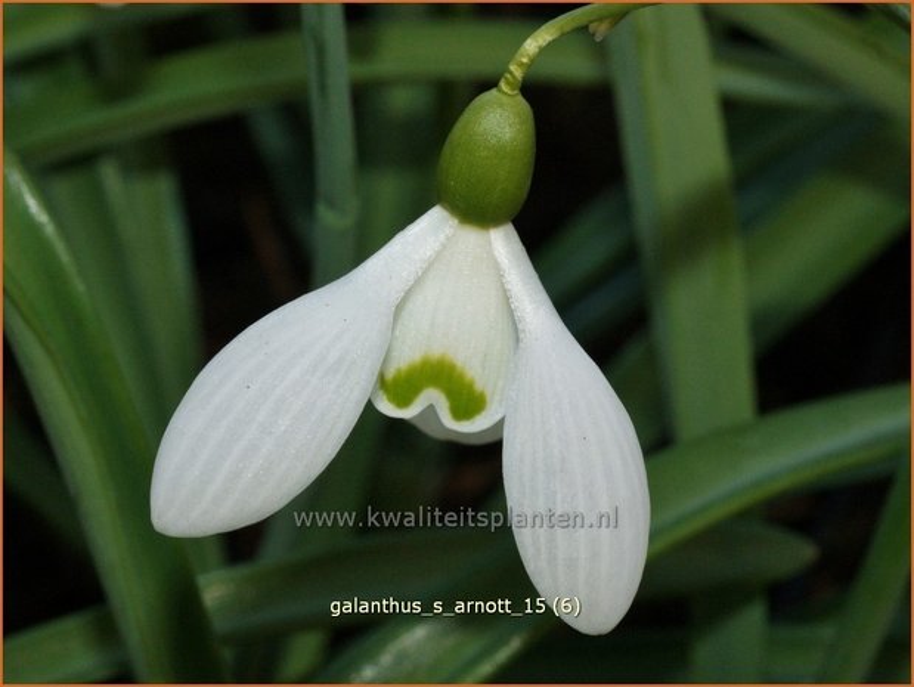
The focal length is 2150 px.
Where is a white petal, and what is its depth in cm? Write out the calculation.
Position in the image: (569, 463)
Endpoints: (513, 229), (607, 631)
Apparent size = √((607 − 513)² + (631 − 229)²) = 413 px
Physical size ≈ 2.1 cm
Depth = focal length × physical size / apparent size = 2150 × 2.1 / 413 = 10.9 cm
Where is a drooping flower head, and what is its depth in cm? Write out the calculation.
Position in the image: (436, 377)
Endpoints: (201, 373), (617, 399)
Apparent size = √((617 − 201)² + (399 − 373)²) = 417 px
Physical size ≈ 2.2 cm
Depth = focal length × physical size / apparent size = 2150 × 2.2 / 417 = 11.3 cm
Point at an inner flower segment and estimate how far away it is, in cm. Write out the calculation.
Position in the image: (451, 343)
Endpoints: (433, 435), (474, 228)
Apparent size = √((474 − 433)² + (435 − 228)²) = 211 px
Physical size ≈ 1.2 cm
Depth = focal length × physical size / apparent size = 2150 × 1.2 / 211 = 12.2 cm
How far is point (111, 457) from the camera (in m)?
0.134
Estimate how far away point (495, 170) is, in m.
0.114
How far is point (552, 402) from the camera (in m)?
0.112
